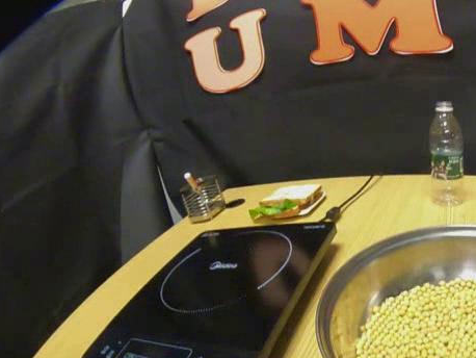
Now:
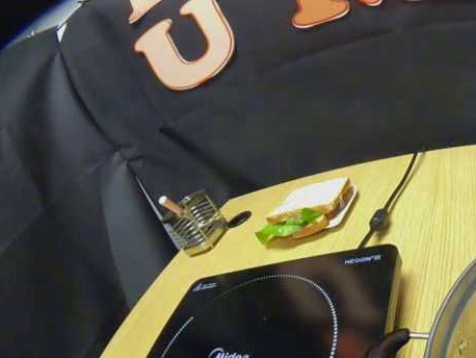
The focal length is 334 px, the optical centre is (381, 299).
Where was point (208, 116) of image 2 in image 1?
[227, 118]
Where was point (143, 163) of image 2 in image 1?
[164, 146]
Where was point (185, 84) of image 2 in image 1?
[216, 89]
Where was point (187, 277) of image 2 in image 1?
[190, 234]
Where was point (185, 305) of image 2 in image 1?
[194, 243]
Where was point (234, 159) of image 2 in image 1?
[237, 158]
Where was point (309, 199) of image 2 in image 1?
[290, 194]
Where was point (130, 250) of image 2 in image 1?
[135, 215]
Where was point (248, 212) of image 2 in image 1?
[243, 199]
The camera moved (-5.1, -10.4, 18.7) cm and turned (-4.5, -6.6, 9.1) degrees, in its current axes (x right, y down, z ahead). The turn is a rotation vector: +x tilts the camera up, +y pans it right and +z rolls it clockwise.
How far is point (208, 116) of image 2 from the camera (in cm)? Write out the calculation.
Match in image 1: (227, 118)
Lens distortion: too large to triangulate
Depth ≈ 61.2 cm
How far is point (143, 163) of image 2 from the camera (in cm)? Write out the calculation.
Match in image 1: (164, 146)
Lens distortion: too large to triangulate
Depth ≈ 73.1 cm
